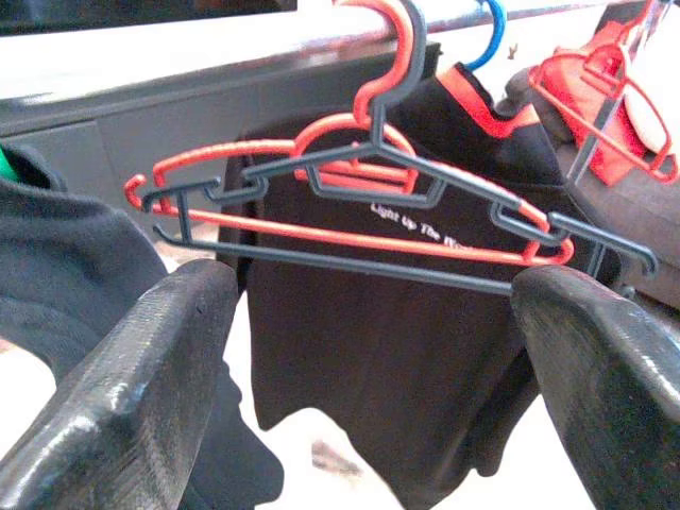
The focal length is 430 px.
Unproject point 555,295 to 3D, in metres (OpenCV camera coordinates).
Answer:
(0.042, 0.009, 0.084)

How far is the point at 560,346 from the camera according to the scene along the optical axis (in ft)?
0.26

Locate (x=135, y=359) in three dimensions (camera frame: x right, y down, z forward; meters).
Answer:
(-0.030, 0.015, 0.061)

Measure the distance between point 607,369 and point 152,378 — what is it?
68mm

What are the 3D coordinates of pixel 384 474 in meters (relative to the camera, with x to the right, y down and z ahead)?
(0.065, 0.353, 0.675)

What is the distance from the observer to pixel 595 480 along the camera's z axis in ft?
0.23

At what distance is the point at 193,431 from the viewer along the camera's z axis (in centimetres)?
7.6

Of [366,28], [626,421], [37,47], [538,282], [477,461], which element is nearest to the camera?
[626,421]

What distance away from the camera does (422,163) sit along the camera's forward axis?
0.23m

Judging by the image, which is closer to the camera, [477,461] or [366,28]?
[366,28]

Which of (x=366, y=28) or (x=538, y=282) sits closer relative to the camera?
(x=538, y=282)

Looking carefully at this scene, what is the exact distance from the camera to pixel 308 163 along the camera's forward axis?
28.0 cm

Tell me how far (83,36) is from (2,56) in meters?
0.02

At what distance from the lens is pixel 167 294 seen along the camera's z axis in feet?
0.25

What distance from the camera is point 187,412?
2.86 inches

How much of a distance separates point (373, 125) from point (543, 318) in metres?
0.18

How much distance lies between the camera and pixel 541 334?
0.09m

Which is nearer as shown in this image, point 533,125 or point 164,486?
point 164,486

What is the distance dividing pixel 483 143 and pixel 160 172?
241 mm

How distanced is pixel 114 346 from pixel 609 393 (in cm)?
7.6

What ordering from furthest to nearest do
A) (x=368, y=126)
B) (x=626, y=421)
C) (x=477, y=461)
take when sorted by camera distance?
(x=477, y=461), (x=368, y=126), (x=626, y=421)

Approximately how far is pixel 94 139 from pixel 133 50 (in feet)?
2.49

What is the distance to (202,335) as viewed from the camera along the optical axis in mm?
79
